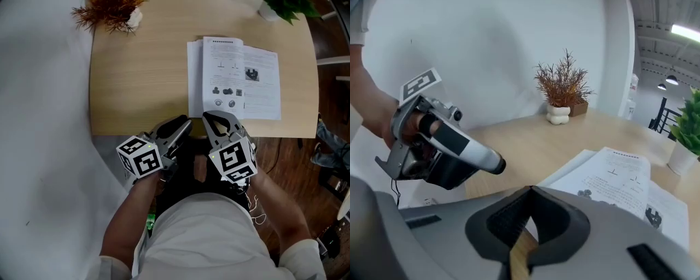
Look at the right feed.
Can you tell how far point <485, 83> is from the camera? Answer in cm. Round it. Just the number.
38
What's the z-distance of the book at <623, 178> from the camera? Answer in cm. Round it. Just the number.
13
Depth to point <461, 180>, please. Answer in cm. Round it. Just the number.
13
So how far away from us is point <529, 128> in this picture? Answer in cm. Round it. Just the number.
42
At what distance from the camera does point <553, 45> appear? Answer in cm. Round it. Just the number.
44
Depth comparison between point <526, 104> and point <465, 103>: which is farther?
point <526, 104>
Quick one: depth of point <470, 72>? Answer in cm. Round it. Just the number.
33
